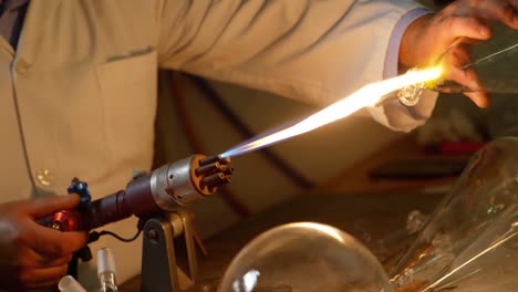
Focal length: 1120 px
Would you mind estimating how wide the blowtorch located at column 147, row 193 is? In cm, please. ~4.9cm.
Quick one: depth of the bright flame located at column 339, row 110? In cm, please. ~126.1cm.
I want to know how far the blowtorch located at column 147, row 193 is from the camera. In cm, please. ~133.4cm.
